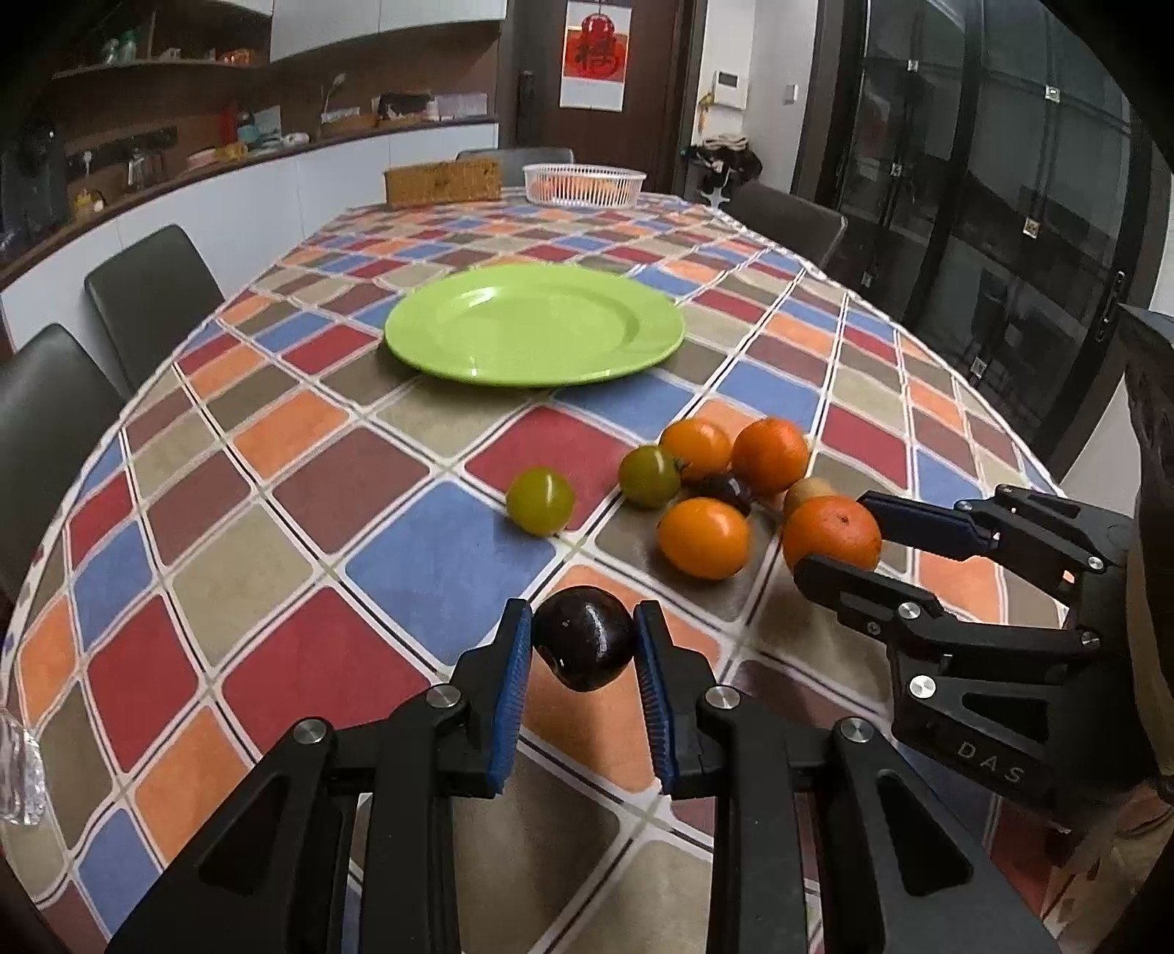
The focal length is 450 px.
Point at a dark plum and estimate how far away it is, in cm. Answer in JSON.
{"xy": [584, 650], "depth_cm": 10.7}
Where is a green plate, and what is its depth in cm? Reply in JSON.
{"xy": [536, 323], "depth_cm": 32.4}
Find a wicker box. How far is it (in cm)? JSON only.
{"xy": [442, 182], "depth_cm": 74.3}
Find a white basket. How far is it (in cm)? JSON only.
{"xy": [584, 184], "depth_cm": 73.8}
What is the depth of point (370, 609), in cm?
15.8
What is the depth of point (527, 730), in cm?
13.2
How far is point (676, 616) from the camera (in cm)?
16.6
